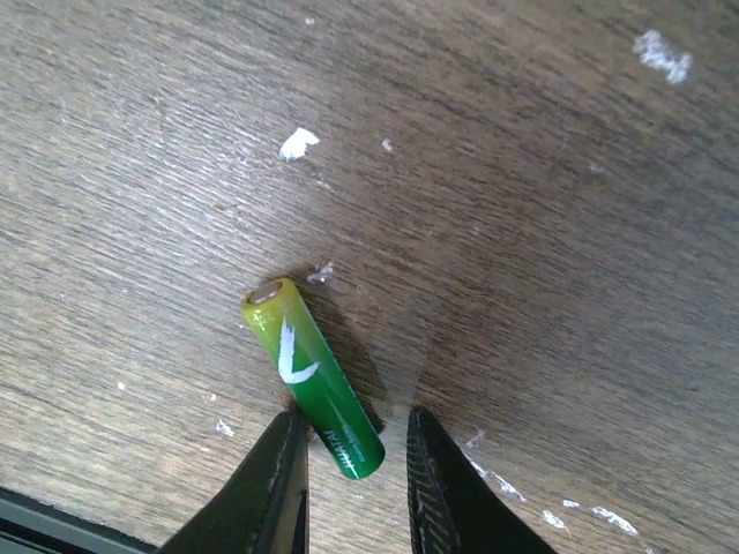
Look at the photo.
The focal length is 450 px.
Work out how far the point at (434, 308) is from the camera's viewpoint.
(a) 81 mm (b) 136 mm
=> a
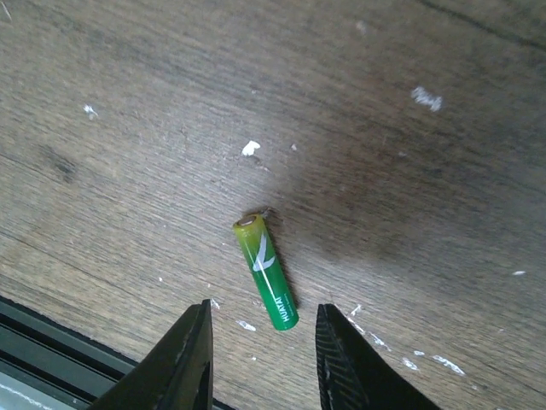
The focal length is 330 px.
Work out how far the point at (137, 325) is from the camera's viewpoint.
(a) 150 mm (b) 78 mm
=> a
